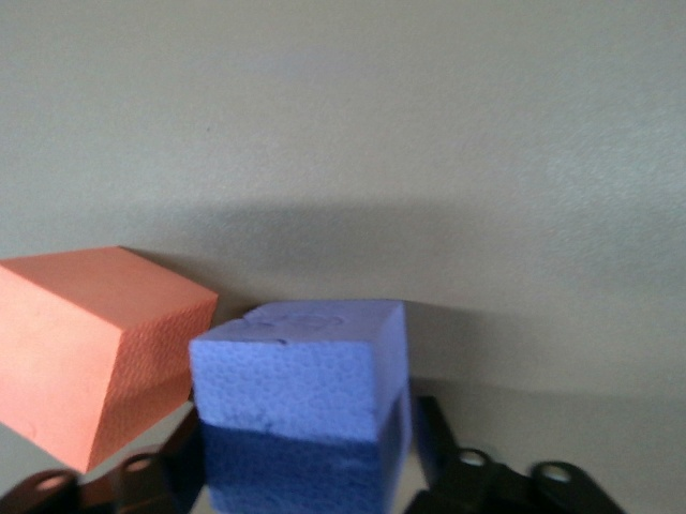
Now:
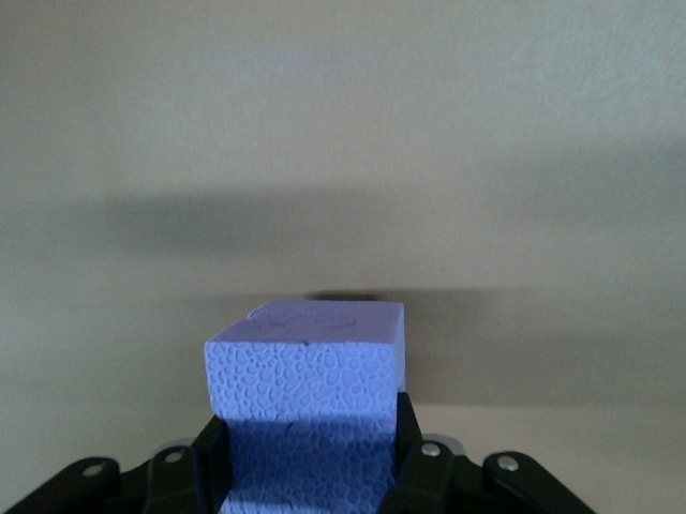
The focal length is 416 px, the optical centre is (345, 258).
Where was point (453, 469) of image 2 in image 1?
on the gripper
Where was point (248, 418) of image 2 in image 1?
moved
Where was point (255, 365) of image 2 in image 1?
moved
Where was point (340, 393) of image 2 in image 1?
moved
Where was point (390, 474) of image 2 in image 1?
on the gripper
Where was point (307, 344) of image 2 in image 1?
moved
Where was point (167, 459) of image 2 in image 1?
on the gripper
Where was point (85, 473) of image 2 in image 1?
on the gripper
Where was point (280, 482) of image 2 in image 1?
moved
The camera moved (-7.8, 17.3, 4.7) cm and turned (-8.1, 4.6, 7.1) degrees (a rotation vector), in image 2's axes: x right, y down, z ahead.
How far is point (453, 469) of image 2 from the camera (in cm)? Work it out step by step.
In image 1: it moves with the camera, so can't triangulate
Estimated depth ≈ 10.9 cm
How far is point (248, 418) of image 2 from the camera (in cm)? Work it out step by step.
In image 1: it moved, so can't triangulate
Estimated depth ≈ 12.7 cm
